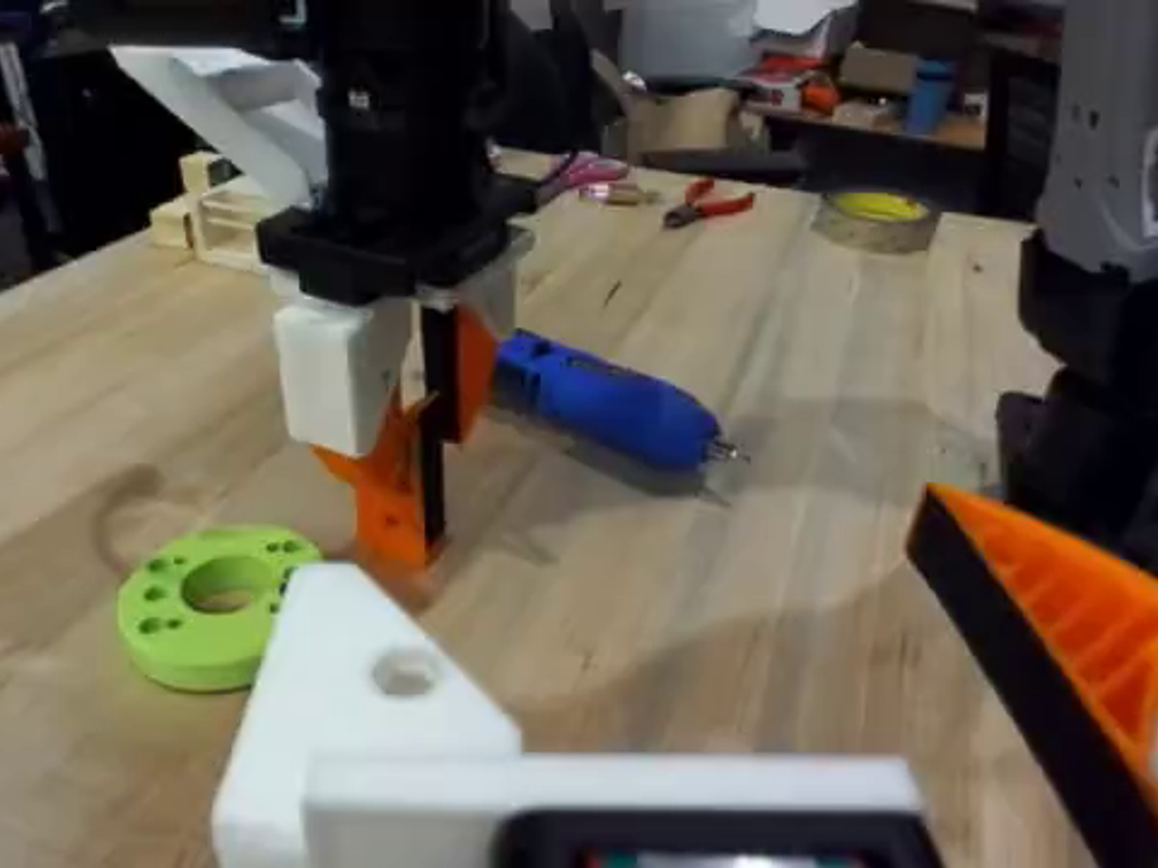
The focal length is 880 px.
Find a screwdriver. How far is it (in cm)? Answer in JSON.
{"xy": [565, 386], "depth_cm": 49.9}
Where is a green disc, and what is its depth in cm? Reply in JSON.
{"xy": [201, 594], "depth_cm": 39.0}
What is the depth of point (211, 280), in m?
0.693
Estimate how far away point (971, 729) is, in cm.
34.8
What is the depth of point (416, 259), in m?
0.288
